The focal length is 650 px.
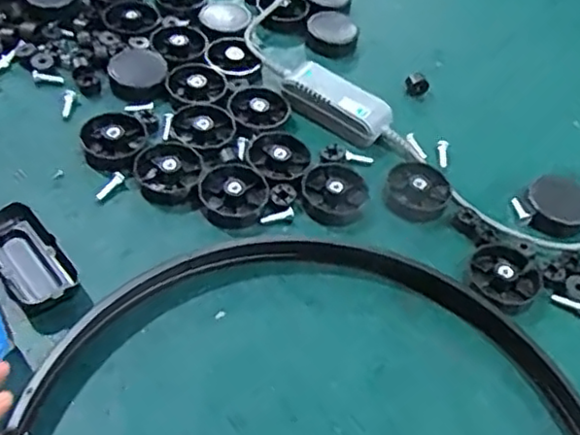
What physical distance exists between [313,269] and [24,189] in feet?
0.94

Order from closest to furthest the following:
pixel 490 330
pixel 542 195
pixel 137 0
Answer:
pixel 490 330 → pixel 542 195 → pixel 137 0

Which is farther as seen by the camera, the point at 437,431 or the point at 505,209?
the point at 505,209

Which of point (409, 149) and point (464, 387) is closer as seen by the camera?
point (464, 387)

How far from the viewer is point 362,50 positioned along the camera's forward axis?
80.9cm

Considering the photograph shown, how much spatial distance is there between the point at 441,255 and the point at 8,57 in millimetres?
518

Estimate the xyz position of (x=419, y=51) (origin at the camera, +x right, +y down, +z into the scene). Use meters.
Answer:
(0.164, -0.211, 0.830)

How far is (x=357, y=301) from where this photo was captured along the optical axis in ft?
1.89

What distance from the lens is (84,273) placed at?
0.57 meters

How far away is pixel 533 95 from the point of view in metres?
0.82

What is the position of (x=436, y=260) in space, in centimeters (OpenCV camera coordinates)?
(14.0, 4.1, 62.3)

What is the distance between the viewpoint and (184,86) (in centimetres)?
71.8

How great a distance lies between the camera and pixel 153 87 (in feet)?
2.32

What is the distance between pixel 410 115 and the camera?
747 millimetres

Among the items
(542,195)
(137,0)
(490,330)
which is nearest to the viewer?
(490,330)

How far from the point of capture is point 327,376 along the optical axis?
1.750ft

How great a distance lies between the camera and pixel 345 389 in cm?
52.8

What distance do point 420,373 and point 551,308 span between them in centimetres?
15.0

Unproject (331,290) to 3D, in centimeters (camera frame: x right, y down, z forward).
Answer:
(3.7, 6.6, 58.2)

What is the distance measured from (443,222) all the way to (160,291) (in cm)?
28.7

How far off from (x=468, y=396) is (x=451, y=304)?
85mm

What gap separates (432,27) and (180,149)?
16.70 inches

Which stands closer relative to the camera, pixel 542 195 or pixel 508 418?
pixel 508 418
